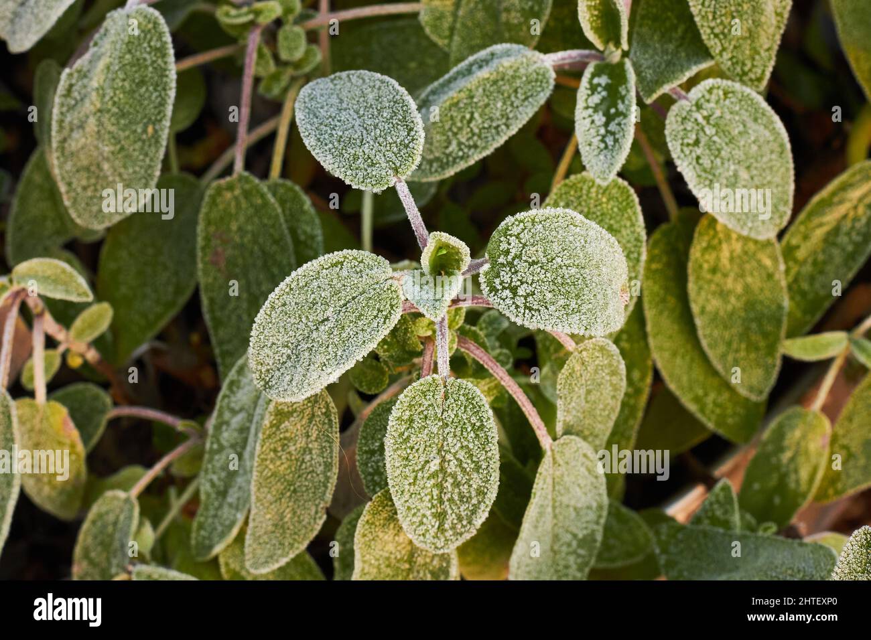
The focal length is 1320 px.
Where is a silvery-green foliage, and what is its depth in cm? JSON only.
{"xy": [114, 115], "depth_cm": 33.2}
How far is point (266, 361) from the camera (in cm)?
28.3
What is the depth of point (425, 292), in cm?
28.3
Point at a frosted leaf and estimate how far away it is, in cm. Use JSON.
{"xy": [685, 339], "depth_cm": 36.1}
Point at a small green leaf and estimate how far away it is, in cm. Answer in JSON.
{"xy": [292, 480], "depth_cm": 31.2}
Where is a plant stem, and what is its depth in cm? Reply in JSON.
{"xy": [508, 387], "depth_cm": 30.0}
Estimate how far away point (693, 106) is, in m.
0.328
